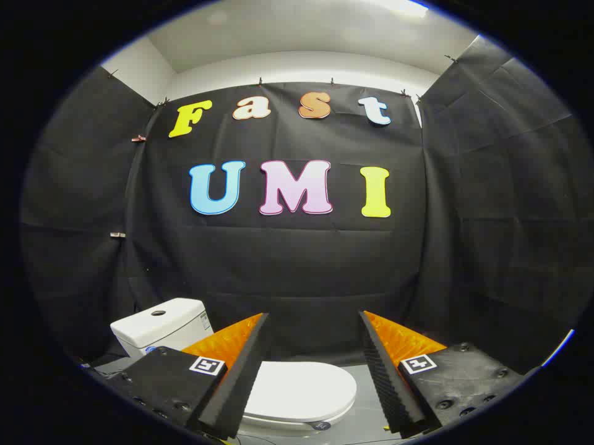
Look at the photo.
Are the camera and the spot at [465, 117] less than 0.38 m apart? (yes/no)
No

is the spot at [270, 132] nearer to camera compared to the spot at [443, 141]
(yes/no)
No

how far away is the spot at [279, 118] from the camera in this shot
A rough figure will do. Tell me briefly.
Estimated at 1.07 m.

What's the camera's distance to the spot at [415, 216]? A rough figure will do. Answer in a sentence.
That's 0.97 m.

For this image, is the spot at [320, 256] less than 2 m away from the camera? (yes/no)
Yes

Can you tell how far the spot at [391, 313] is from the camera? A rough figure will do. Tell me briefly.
0.96 m.

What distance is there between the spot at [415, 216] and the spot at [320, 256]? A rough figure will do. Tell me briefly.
Around 0.58 m, point to point.

